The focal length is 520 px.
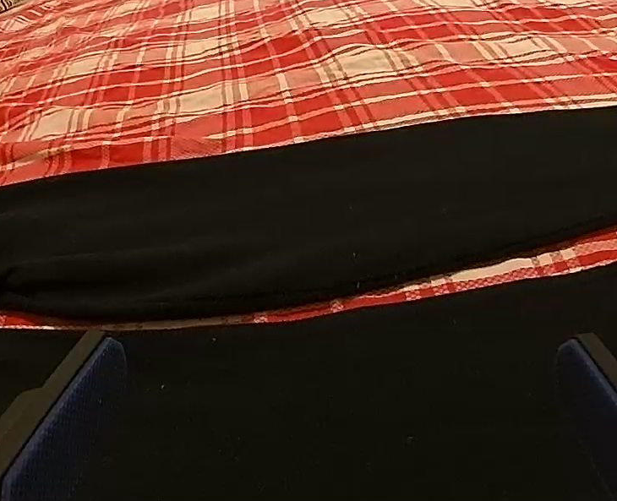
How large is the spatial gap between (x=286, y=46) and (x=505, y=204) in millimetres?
365

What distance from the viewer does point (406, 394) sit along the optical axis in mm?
218

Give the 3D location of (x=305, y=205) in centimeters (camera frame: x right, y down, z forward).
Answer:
(-0.2, -2.8, 32.6)

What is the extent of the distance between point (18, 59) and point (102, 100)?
369 mm

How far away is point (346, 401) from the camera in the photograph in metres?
0.220

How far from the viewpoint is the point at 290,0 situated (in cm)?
70.6

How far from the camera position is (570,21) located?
512mm

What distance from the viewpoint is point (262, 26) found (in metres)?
0.636

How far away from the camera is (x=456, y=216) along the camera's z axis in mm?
293

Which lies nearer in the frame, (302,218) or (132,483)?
(132,483)

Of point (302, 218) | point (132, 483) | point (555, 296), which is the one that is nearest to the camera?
point (132, 483)

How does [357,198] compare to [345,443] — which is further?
[357,198]

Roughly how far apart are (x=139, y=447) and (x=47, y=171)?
29.9cm

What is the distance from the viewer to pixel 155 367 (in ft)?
0.808

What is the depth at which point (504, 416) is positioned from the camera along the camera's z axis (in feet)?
0.660

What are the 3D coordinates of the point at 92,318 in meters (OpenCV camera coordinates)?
(-0.122, 0.041, 0.276)

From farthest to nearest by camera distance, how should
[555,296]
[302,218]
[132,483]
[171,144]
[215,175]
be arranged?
[171,144] > [215,175] > [302,218] > [555,296] > [132,483]

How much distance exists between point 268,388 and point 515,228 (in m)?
0.160

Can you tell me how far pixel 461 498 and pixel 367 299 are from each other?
0.114 meters

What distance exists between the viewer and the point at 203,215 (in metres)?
0.337

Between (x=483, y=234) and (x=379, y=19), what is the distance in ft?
1.308

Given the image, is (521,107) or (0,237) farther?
(521,107)

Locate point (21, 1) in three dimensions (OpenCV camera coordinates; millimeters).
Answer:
(-938, -760, 1339)
